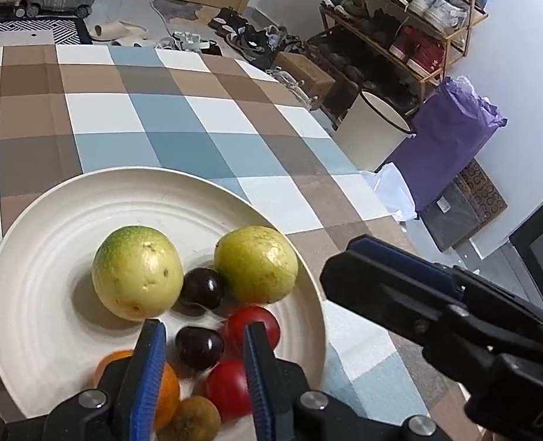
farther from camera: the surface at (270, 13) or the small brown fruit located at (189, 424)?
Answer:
surface at (270, 13)
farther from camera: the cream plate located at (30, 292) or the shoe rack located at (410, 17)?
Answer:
shoe rack
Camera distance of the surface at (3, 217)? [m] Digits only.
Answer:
0.186
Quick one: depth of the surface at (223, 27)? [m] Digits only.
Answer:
1.875
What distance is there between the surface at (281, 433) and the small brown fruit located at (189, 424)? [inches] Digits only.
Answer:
3.6
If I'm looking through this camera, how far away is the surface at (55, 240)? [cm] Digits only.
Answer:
18.5
